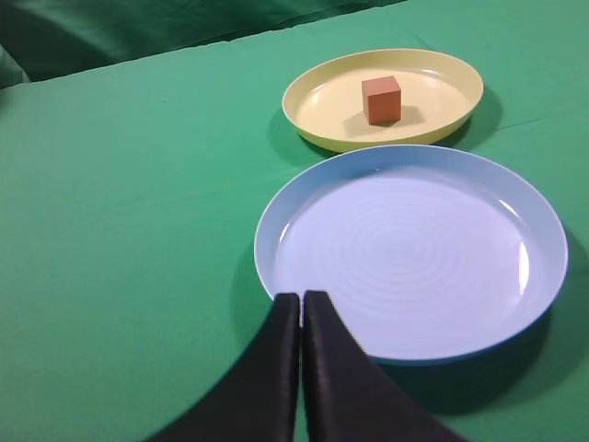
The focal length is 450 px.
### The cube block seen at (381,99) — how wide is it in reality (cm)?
3.5

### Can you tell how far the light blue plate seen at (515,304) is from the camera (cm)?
27.0

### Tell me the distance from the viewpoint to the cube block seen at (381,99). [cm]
43.8

